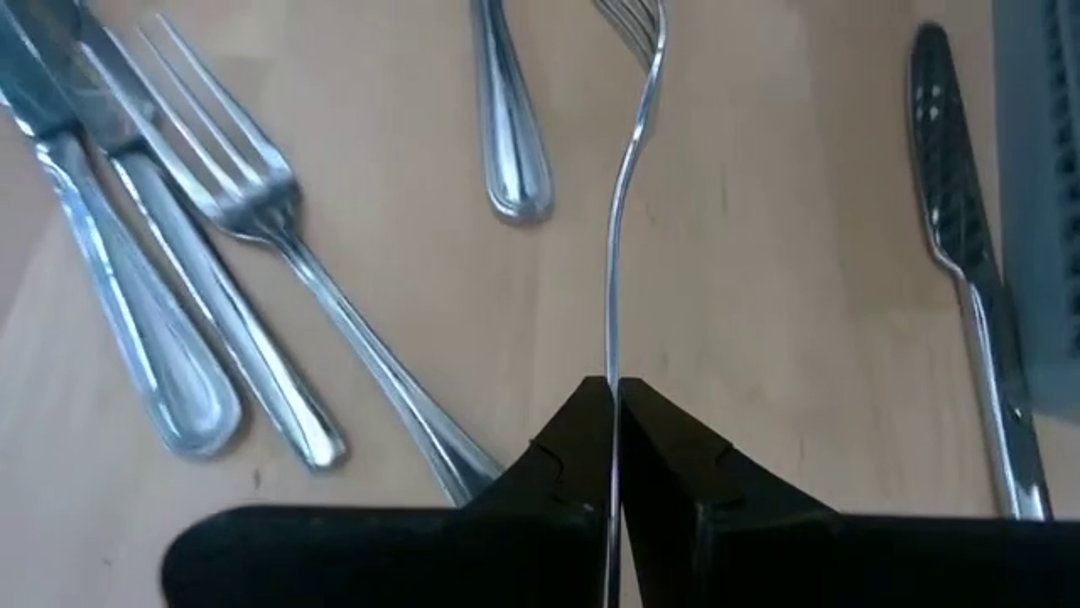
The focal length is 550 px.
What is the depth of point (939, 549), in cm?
3.4
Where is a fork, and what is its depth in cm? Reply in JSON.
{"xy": [248, 210], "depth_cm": 15.6}
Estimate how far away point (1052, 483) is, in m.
0.148
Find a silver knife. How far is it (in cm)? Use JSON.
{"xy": [174, 369], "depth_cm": 13.7}
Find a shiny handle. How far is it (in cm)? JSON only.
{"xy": [301, 421], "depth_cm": 13.6}
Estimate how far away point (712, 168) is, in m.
0.178
